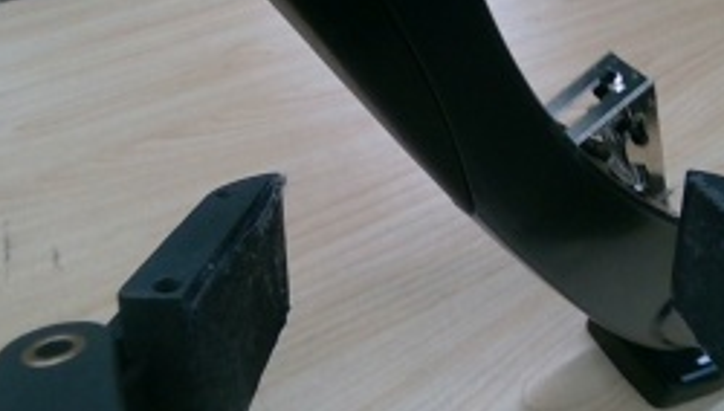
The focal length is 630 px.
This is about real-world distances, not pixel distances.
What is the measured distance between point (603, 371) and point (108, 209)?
0.807 feet

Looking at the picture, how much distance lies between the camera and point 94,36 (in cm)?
45.5

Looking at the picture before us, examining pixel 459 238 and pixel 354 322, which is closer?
pixel 354 322

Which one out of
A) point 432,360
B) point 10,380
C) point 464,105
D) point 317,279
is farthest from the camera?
point 317,279

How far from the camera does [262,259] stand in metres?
0.09

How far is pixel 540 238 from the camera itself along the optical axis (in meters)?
0.14

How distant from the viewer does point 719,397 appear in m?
0.22

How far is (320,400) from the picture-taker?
24.3cm

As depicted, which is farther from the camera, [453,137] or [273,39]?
[273,39]

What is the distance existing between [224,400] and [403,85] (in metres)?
0.06

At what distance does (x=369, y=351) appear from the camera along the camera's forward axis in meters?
0.26

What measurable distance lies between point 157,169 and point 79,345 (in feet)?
0.95

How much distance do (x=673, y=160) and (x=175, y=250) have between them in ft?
0.98

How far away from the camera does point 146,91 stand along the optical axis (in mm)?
401

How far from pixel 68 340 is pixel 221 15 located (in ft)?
1.39

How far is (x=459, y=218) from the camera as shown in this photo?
0.985 feet

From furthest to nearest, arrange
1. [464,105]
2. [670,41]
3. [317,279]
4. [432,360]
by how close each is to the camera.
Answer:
1. [670,41]
2. [317,279]
3. [432,360]
4. [464,105]

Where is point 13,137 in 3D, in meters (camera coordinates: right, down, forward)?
(-0.200, -0.040, 0.379)

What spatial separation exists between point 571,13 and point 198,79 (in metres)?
0.26

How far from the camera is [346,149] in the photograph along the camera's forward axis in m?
0.34

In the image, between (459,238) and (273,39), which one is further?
(273,39)

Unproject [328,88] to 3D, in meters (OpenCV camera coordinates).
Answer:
(-0.020, -0.072, 0.385)

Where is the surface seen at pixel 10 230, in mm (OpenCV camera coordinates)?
(-172, 12, 324)
